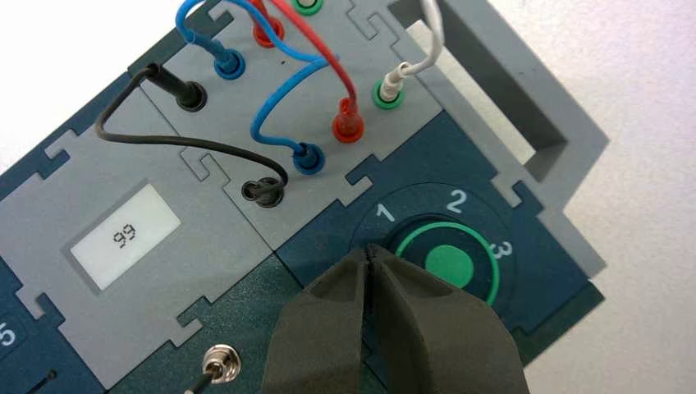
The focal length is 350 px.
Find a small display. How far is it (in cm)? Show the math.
Position in the image: (144, 221)
Edge pixels: (85, 270), (165, 202)
Size in the image = sqrt((165 - 85)^2 + (270 - 202)^2) = 105 px
Real size ≈ 4.5 cm
Distance = focal length * real size / size in the image = 350 * 4.5 / 105 = 15.0 cm
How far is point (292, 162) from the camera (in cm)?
14.7
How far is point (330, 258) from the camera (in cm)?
14.4
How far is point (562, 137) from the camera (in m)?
0.145
